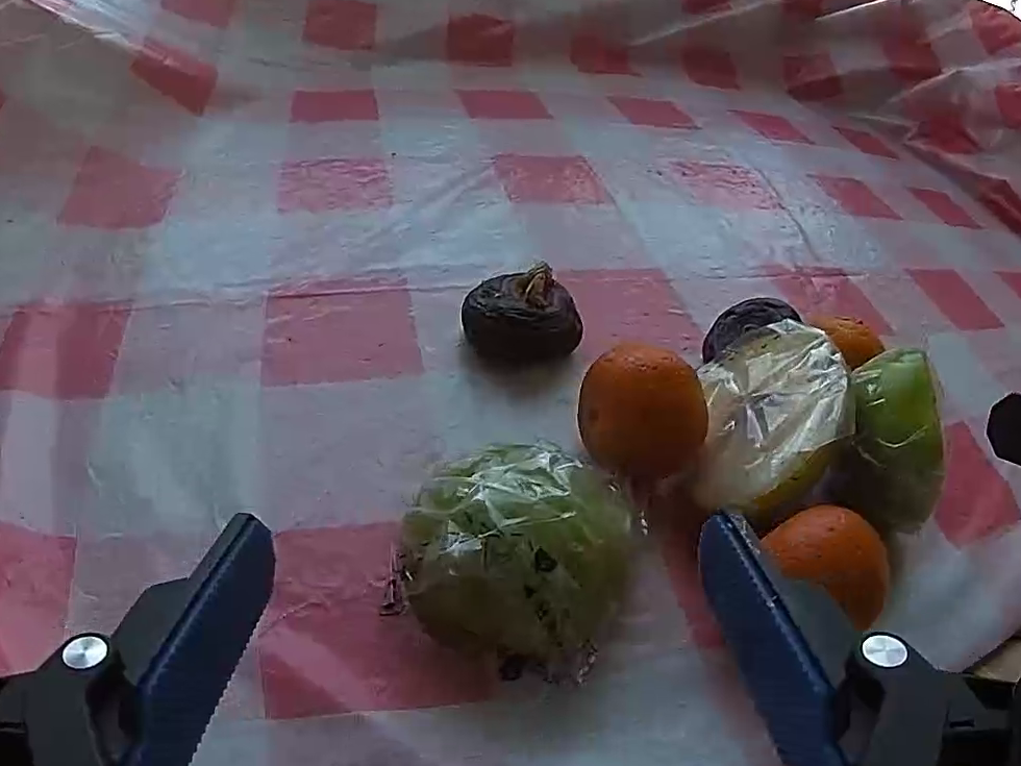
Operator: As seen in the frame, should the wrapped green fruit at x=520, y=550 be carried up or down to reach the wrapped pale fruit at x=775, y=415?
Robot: Up.
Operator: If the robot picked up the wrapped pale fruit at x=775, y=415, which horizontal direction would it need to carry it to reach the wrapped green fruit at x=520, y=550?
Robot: Left.
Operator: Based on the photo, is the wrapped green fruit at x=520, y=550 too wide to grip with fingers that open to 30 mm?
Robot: Yes.
